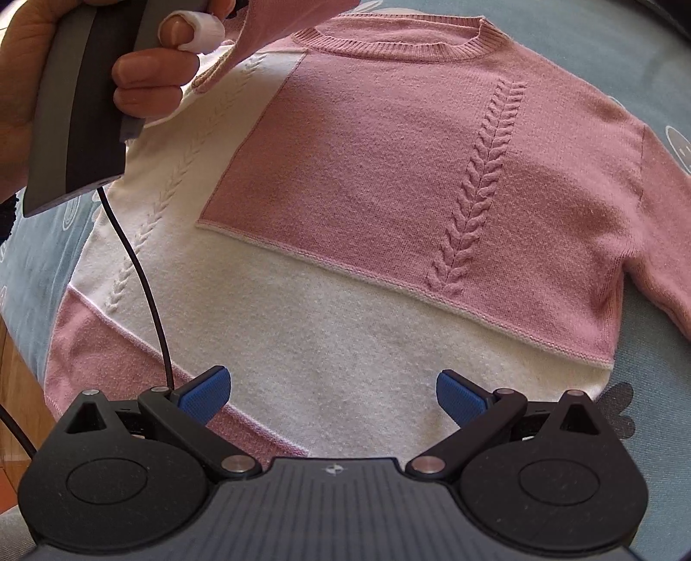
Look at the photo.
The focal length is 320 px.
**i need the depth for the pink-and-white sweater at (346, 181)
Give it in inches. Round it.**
8 in

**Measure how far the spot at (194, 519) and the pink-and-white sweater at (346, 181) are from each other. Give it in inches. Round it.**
8 in

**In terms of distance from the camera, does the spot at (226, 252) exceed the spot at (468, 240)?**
yep

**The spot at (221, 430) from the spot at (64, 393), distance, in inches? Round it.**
8 in

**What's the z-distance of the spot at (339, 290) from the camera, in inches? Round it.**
7 in

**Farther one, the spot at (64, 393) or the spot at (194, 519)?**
the spot at (64, 393)

